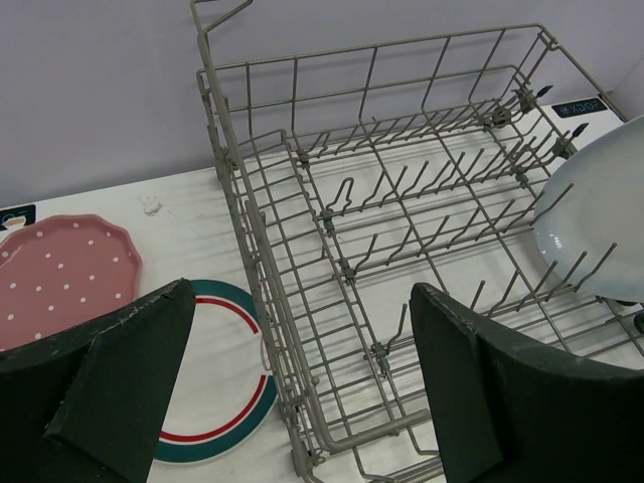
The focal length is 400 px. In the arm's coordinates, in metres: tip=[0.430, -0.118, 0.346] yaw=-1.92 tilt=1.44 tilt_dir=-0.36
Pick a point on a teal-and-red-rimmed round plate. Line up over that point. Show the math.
Teal-and-red-rimmed round plate: pixel (224, 394)
Spot straight below the gripper: (283, 417)
Error right in the image ≈ -0.065 m
Error up in the image ≈ 0.024 m
Image right, in the arm's axes = (cos(yaw), sin(yaw)) = (cos(-1.92), sin(-1.92)) = (-0.342, -0.940)
Image up, in the arm's axes = (-sin(yaw), cos(yaw)) = (0.940, -0.342)
Move = error right × image right + error up × image up = -0.065 × (-0.342, -0.940) + 0.024 × (0.940, -0.342) = (0.045, 0.053) m
Goal = tip + move = (0.430, -0.118) + (0.045, 0.053) = (0.475, -0.065) m
Length of the move = √(0.045² + 0.053²) = 0.070 m
Already lined up (within 0.02 m)? 0.070 ≥ 0.02, so no
